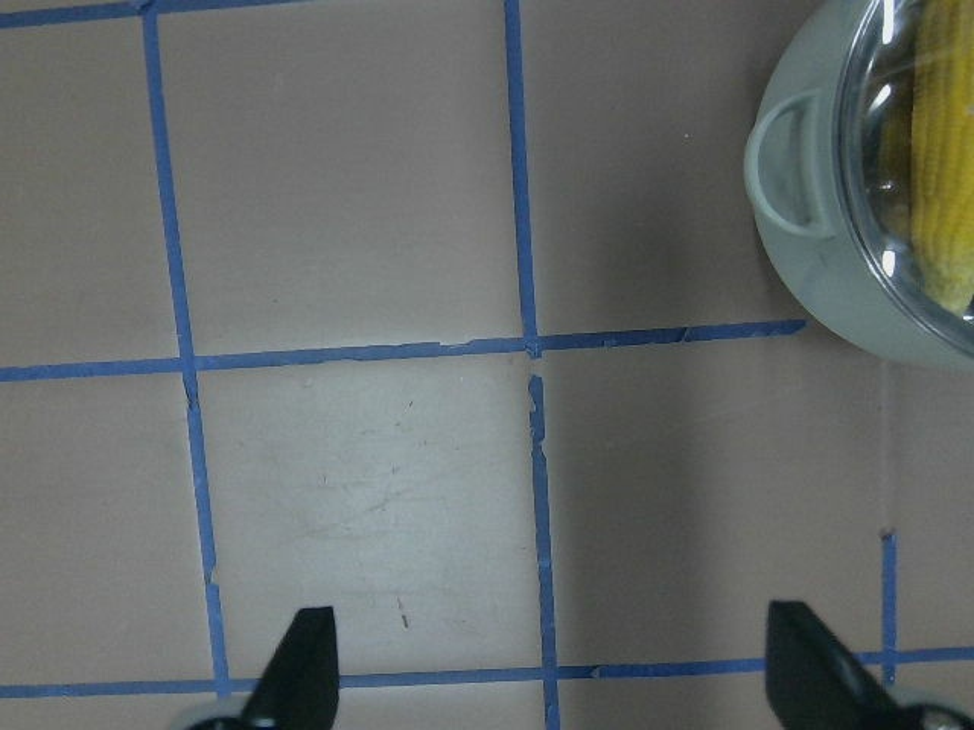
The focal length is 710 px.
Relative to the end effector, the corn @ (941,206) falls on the right.
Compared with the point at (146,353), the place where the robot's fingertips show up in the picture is lower.
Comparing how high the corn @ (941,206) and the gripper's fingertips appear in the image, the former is higher.
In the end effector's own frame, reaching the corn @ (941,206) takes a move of 22.9 cm right, 11.9 cm up and 23.7 cm forward.
